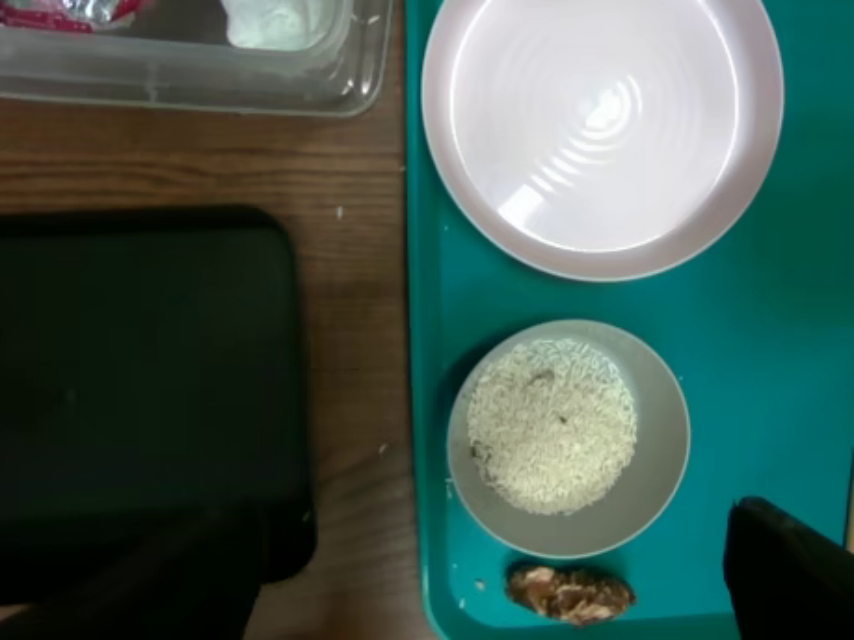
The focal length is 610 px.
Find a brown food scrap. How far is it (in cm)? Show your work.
Pixel: (581, 596)
Edges: (506, 591), (634, 602)
Size in the image = √((634 - 506)² + (602 - 591)²) = 128 px
Actual size ≈ 7.1 cm
Depth = focal length · actual size / size in the image = 610 · 7.1 / 128 = 33.8 cm
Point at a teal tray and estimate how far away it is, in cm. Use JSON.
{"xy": [750, 317], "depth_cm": 34.4}
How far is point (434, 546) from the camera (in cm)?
33.4
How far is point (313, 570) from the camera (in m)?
0.340
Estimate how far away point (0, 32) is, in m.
0.205
